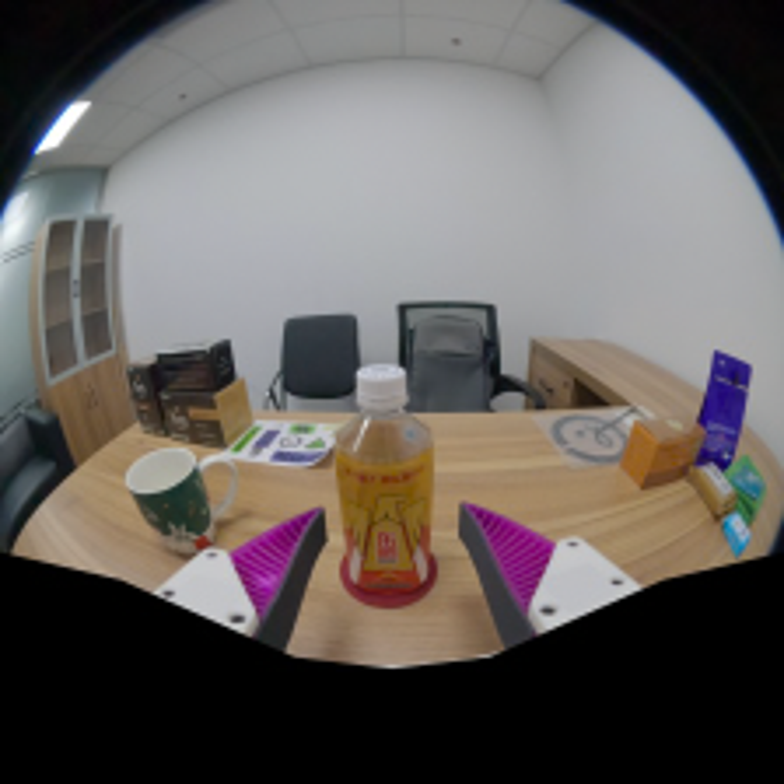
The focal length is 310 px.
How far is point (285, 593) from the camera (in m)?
0.080
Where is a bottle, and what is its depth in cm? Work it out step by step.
Pixel: (386, 505)
Endpoints: (337, 481), (432, 481)
Apparent span = 432 - 337 = 95 px
Physical span ≈ 5.6 cm
Depth = focal length × physical span / apparent span = 310 × 5.6 / 95 = 18.3 cm
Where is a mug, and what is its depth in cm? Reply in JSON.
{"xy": [169, 495], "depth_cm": 20.1}
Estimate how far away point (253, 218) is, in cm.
142.7
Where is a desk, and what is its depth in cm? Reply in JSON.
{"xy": [526, 474], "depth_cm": 37.6}
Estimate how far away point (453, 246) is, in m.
1.492
